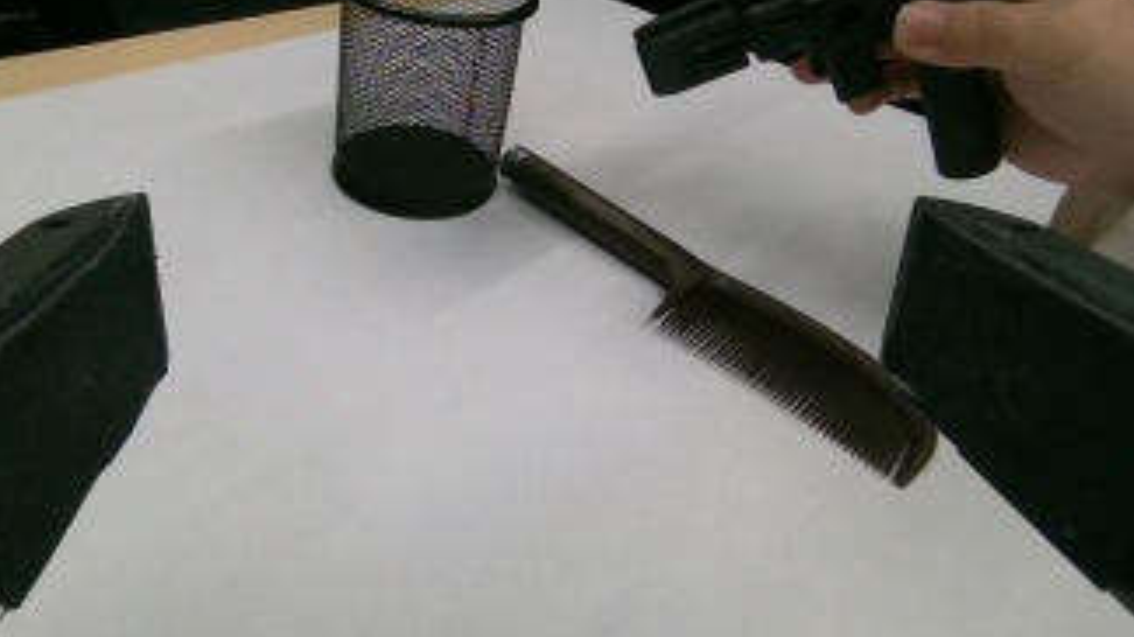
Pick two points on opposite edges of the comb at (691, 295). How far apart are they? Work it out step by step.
Actual span ≈ 21.3 cm
Edges: (505, 175), (934, 453)
Span in the image = √((934 − 505)² + (453 − 175)²) = 511 px
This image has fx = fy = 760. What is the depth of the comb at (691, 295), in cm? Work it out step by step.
Depth = focal length × actual span / span in the image = 760 × 21.3 / 511 = 31.7 cm
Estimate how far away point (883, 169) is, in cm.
47.2
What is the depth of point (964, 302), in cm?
8.2
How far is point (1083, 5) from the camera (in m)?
0.260
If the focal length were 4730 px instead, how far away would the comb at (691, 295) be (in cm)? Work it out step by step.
Depth = focal length × actual span / span in the image = 4730 × 21.3 / 511 = 197.2 cm
